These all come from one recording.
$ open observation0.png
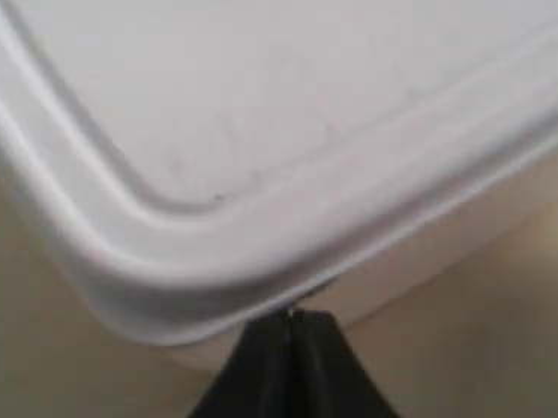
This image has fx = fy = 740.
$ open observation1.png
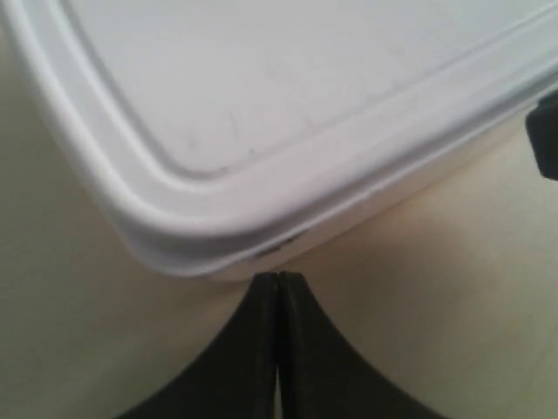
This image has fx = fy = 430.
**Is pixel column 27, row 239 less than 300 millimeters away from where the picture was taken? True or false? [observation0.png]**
true

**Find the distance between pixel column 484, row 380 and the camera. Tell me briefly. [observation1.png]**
Looks like 128 millimeters.

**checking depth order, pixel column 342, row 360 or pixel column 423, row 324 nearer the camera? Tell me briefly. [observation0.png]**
Pixel column 342, row 360 is closest.

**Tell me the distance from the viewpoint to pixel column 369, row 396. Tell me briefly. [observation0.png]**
Around 90 millimeters.

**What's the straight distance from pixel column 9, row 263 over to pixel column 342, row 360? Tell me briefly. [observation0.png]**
Looks like 103 millimeters.

